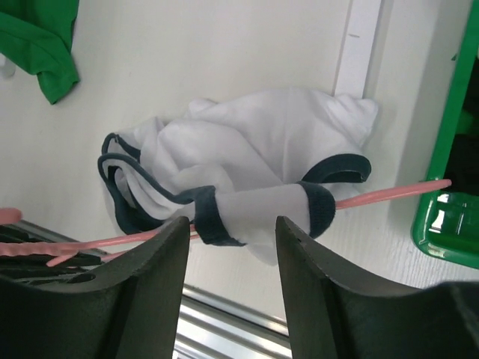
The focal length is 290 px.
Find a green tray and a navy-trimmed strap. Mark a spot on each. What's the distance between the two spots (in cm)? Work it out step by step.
Green tray: pixel (446, 222), depth ≈ 28.8 cm
Navy-trimmed strap: pixel (345, 167), depth ≈ 27.7 cm
Offset in the image plane ≈ 11.8 cm
Depth offset = 28.8 − 27.7 = 1.1 cm
Straight-line distance = √(offset in the image plane² + depth offset²) = √(11.8² + 1.1²) = 11.9 cm
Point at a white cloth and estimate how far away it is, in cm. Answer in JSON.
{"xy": [253, 145], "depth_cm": 30.2}
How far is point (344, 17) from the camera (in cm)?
33.5
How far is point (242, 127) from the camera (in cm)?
32.4
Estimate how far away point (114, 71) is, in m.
0.459
